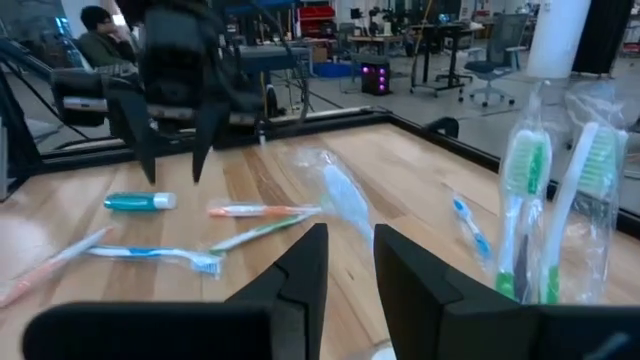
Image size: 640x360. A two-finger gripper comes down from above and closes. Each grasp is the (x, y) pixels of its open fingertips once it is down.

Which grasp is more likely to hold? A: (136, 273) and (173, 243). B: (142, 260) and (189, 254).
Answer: A

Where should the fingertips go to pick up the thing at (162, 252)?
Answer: [[153, 272], [177, 243]]

